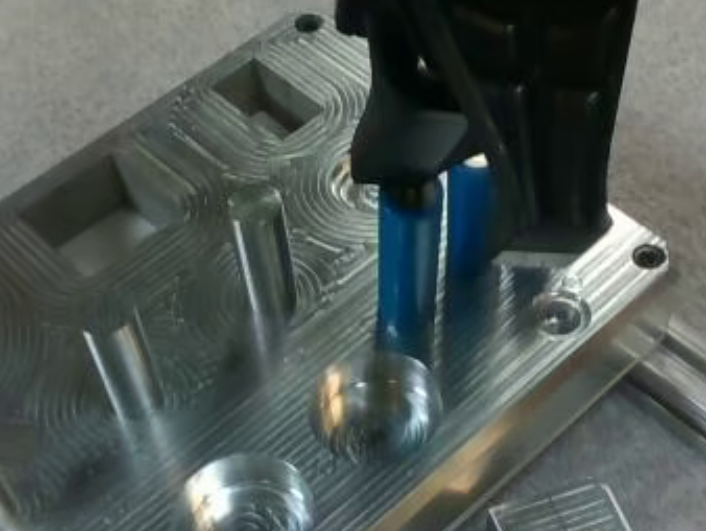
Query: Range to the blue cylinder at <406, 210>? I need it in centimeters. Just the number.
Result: 35.3
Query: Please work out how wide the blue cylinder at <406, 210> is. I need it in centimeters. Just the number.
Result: 1.7
